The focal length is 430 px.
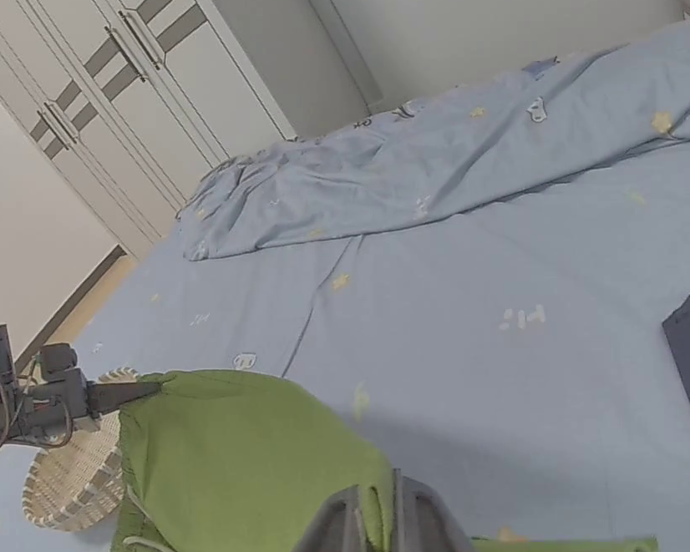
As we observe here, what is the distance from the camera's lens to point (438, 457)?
14.77 inches

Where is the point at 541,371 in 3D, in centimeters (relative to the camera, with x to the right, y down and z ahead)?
(18.6, 9.1, 38.3)

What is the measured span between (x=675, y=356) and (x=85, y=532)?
0.764 m

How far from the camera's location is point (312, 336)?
0.606 m

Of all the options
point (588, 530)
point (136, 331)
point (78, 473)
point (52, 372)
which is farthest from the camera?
point (136, 331)

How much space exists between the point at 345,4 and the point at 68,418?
5.294 feet

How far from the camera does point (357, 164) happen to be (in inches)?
33.71

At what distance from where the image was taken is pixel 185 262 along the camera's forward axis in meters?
1.118

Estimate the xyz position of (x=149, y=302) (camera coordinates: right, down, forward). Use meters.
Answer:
(-0.493, 0.068, 1.038)

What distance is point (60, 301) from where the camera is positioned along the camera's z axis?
3.115 m

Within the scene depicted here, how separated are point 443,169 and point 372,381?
1.207 ft

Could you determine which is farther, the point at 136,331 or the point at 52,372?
the point at 136,331

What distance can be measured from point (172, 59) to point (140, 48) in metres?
0.144

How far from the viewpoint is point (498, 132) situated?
645 millimetres

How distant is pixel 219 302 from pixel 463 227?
0.488m

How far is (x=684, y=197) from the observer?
1.397 ft

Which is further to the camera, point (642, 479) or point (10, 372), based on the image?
point (10, 372)

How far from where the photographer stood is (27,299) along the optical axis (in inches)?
113.94

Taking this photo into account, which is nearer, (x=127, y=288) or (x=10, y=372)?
(x=10, y=372)

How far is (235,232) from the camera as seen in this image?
3.208 ft

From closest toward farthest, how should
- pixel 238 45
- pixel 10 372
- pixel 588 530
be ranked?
pixel 588 530 < pixel 10 372 < pixel 238 45

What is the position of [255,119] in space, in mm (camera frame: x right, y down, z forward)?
(-304, -520, 1386)

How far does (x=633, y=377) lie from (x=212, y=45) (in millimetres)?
1377
